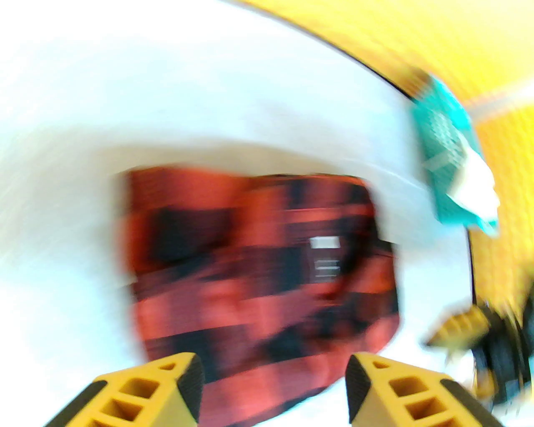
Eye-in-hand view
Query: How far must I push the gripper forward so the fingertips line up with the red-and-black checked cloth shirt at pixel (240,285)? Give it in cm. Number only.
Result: 8.0
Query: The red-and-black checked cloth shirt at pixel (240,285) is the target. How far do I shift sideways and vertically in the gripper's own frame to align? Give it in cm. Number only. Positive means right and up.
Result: -0.9, -3.6
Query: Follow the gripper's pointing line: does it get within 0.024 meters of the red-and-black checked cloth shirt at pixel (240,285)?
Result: No.
